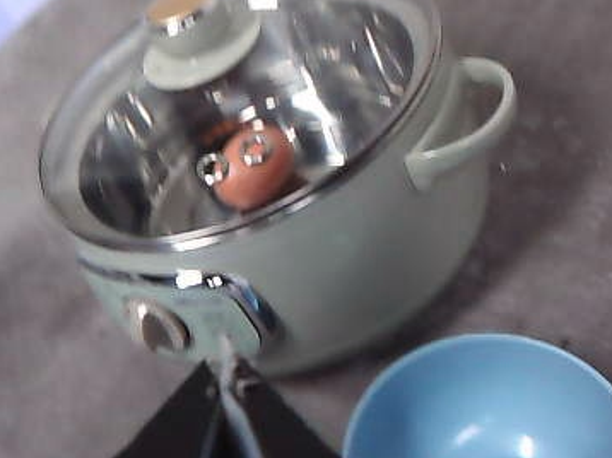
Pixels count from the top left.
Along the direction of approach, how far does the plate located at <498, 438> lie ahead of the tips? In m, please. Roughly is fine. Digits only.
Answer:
0.19
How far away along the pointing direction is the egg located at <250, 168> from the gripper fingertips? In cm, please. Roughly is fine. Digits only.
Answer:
33
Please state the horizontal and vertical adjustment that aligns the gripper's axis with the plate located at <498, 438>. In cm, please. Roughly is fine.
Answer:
right: 13; down: 15
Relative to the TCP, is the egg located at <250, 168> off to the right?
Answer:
Yes.
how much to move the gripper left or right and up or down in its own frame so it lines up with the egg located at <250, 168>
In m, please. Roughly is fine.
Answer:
right: 0.02; down: 0.06
